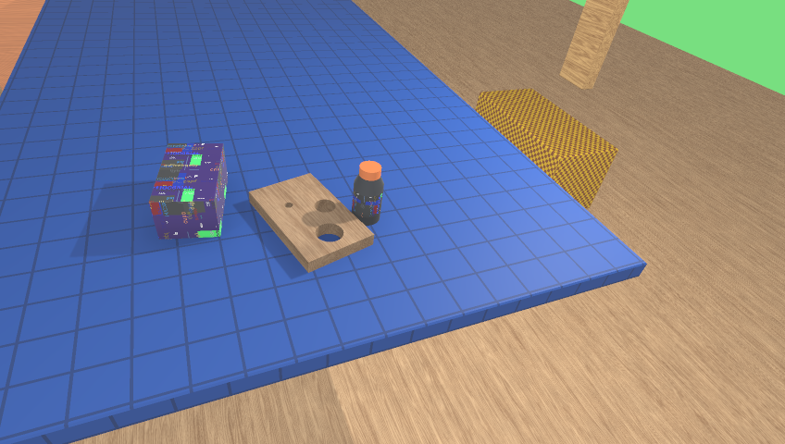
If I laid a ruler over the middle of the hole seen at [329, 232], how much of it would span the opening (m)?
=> 0.04
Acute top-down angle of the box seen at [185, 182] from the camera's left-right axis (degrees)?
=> 79
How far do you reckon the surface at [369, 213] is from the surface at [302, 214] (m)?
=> 0.09
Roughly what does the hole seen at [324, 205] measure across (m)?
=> 0.03
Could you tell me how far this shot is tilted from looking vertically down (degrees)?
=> 51
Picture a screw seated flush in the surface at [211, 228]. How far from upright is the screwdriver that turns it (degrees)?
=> 90
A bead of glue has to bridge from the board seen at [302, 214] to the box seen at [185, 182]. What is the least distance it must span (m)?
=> 0.03
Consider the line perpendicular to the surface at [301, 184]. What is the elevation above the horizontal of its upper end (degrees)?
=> 90
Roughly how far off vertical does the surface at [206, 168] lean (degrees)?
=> 90
